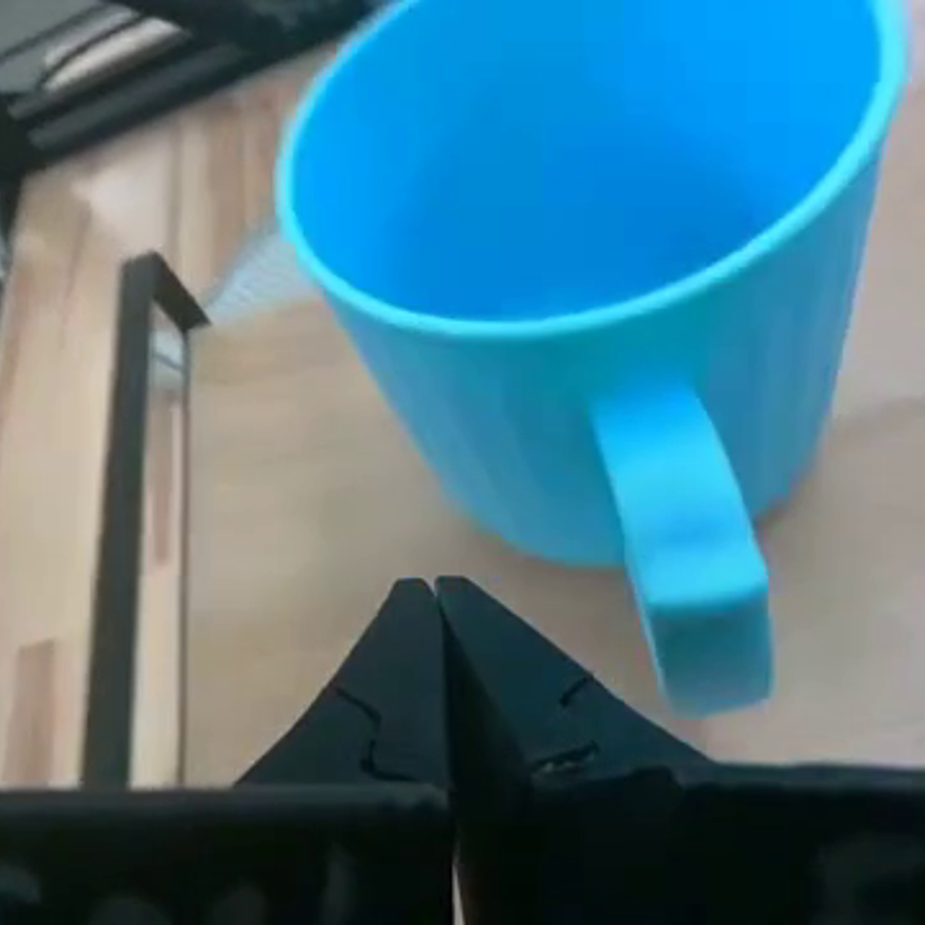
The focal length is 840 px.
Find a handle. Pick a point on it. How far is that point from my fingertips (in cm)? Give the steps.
Where the fingertips would meet: at (420, 610), depth ≈ 10.9 cm
Handle: at (700, 579), depth ≈ 9.1 cm
Forward = object depth − fingertip depth = 9.1 − 10.9 = -1.8 cm
Right of the fingertips ≈ 2.9 cm
Down from the fingertips ≈ -0.6 cm
Straight-line distance = √(forward² + right² + down²) = √((-1.8)² + 2.9² + (-0.6)²) = 3.5 cm
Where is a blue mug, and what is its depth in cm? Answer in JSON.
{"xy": [574, 183], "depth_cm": 17.3}
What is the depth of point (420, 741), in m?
0.065
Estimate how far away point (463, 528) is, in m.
0.194
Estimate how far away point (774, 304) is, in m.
0.102
